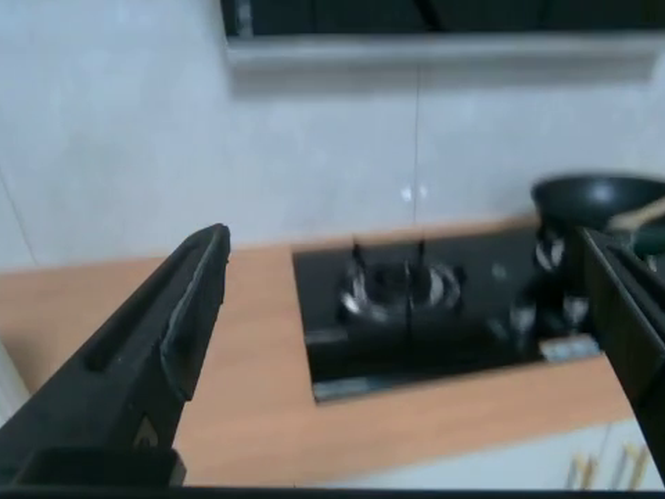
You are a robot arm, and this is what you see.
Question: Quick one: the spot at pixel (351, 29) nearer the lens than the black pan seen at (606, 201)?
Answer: Yep.

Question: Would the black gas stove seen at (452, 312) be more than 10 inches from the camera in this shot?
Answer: Yep.

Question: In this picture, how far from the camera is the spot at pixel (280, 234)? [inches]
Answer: I'd estimate 38.3 inches.

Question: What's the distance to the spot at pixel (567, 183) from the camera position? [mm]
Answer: Somewhere near 862 millimeters.

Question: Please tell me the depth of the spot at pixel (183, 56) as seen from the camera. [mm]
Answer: About 797 millimeters from the camera.

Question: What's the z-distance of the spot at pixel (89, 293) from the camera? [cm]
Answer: 82.6 centimeters from the camera.

